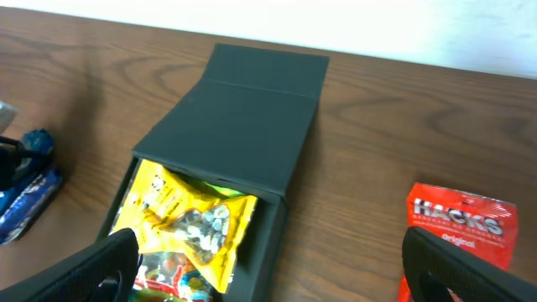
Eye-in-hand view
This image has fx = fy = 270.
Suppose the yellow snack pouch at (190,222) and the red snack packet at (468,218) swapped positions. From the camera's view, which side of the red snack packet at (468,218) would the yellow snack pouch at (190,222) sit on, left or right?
right

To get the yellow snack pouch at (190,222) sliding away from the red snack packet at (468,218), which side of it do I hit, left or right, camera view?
right

